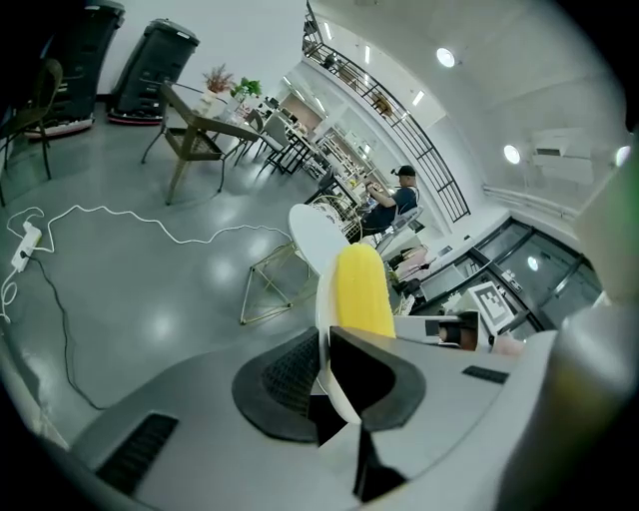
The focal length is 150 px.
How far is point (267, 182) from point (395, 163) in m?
4.235

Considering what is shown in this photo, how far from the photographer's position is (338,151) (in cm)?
432.9

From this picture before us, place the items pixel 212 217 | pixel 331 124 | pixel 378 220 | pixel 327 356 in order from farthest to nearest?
pixel 331 124, pixel 378 220, pixel 212 217, pixel 327 356

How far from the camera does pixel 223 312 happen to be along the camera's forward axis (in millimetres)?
748

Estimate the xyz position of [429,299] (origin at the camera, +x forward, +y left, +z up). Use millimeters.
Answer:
(3649, -3046, -1294)

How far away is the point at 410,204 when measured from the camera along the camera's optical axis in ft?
4.858

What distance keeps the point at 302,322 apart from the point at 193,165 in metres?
1.804

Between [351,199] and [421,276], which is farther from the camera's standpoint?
[421,276]

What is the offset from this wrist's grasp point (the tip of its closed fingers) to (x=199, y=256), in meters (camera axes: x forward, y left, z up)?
(0.693, 0.782, 0.036)

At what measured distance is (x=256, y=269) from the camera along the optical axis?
109.1 cm

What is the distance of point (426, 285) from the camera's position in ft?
13.399

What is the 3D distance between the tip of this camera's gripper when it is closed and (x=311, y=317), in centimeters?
123.1

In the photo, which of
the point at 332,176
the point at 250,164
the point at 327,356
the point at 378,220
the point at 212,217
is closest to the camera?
the point at 327,356

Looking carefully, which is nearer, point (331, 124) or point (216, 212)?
point (216, 212)

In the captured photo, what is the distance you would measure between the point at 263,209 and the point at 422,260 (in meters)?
4.626

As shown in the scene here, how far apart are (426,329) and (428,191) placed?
18.464 ft

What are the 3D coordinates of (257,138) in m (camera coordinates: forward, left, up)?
(0.954, 0.504, 0.906)

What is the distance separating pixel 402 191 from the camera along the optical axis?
4.842 feet

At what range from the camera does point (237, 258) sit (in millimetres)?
1022

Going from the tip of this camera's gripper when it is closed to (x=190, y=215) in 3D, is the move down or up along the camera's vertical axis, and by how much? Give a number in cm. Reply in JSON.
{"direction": "up", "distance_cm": 33.8}

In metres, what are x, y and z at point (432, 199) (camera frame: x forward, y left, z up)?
(4.186, -3.667, 1.829)

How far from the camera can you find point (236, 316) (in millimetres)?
793

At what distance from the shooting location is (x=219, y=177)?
130.8 centimetres

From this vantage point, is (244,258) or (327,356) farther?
(244,258)

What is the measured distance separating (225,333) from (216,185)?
4.371ft

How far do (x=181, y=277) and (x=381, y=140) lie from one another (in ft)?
17.837

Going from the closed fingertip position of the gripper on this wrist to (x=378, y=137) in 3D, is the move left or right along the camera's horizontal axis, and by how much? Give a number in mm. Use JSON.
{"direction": "right", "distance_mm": 1722}
